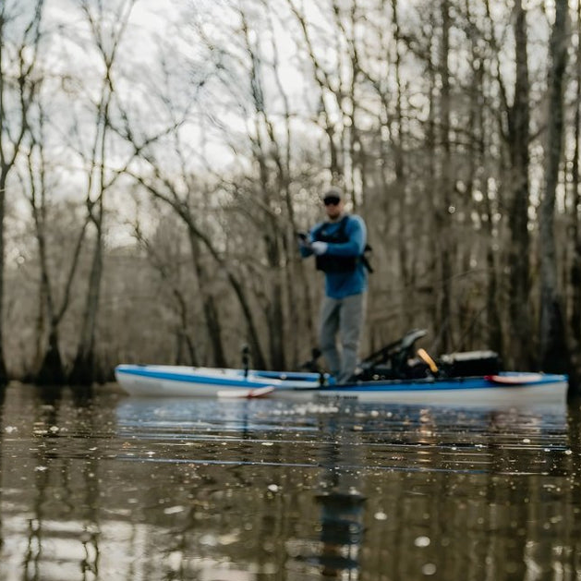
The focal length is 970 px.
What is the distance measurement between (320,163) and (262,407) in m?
12.5

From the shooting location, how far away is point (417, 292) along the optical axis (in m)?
20.0

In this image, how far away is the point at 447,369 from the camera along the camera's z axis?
12.5m

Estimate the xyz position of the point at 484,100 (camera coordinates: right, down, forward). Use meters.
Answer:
(3.67, -3.60, 18.30)

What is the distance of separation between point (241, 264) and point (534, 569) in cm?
2400

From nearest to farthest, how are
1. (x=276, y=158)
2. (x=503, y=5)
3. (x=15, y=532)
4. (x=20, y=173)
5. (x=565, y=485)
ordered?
(x=15, y=532) < (x=565, y=485) < (x=503, y=5) < (x=276, y=158) < (x=20, y=173)

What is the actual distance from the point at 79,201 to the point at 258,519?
26342 mm

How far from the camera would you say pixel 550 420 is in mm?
8032

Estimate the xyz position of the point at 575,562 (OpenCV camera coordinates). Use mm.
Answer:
(645, 613, 2171)

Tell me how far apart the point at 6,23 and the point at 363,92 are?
343 inches

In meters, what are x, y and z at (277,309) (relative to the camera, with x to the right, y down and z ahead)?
(-0.31, 0.46, 23.14)

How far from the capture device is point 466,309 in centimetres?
2210

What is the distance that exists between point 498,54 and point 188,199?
959 centimetres

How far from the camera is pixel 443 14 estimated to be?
57.1 feet

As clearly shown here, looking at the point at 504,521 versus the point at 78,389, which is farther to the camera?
the point at 78,389

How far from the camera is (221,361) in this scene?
26146mm

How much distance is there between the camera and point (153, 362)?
138ft

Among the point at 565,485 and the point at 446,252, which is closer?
the point at 565,485

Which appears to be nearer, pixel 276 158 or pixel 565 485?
pixel 565 485

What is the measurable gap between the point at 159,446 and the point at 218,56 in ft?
58.0

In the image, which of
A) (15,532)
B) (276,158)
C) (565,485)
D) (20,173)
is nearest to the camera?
(15,532)

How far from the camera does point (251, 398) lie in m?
12.4

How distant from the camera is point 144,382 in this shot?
13.2 m
